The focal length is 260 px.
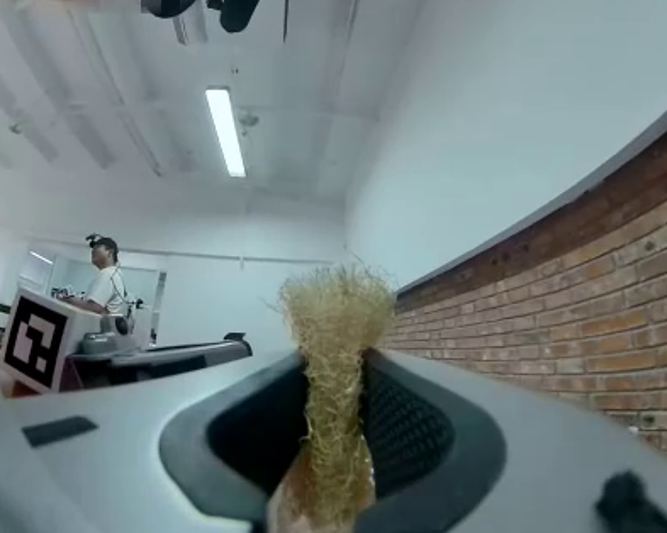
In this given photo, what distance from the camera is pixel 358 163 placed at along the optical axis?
9.976ft

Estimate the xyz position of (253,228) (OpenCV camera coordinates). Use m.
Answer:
(-1.132, -0.521, 3.496)

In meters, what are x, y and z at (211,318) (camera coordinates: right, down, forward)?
(-1.525, 0.682, 3.069)

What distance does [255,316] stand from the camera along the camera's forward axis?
3184mm

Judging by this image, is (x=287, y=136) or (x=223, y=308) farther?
(x=223, y=308)

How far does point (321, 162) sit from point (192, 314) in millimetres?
2548

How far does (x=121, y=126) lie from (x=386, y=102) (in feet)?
11.135

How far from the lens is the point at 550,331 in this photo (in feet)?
2.577

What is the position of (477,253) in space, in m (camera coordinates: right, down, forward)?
(0.705, -0.045, 1.158)

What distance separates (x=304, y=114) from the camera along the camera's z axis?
2350 mm

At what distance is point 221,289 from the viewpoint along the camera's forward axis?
3.196 m

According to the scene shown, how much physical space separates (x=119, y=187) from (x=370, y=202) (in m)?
3.916

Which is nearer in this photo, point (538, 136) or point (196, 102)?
point (538, 136)

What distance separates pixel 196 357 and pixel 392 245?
1.929m

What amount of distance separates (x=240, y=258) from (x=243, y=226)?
47.9cm

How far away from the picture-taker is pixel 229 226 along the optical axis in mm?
3441

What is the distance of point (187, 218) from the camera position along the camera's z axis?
335.5 centimetres

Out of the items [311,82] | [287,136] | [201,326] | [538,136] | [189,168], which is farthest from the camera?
[189,168]

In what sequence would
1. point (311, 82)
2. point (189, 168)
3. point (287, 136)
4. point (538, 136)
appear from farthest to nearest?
point (189, 168) > point (287, 136) > point (311, 82) > point (538, 136)

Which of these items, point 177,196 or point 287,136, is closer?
point 287,136

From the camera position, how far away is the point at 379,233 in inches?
91.19

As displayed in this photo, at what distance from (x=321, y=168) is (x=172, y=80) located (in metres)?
2.090

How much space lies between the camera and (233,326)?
3.095 meters
